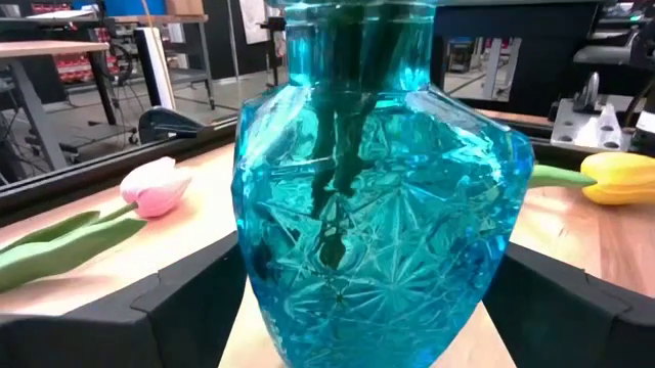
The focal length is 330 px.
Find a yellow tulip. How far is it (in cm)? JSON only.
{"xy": [619, 176], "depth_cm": 21.1}
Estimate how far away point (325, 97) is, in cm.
7.6
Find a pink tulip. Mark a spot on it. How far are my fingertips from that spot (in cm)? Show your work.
Where the fingertips would meet: pixel (361, 244), depth ≈ 11.0 cm
Pink tulip: pixel (154, 189), depth ≈ 21.0 cm
Forward = object depth - fingertip depth = 21.0 - 11.0 = 10.0 cm
Right of the fingertips ≈ -12.3 cm
Down from the fingertips ≈ -1.7 cm
Straight-line distance = √(forward² + right² + down²) = √(10.0² + (-12.3)² + (-1.7)²) = 15.9 cm
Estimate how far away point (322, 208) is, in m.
0.07
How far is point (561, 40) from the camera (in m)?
0.54
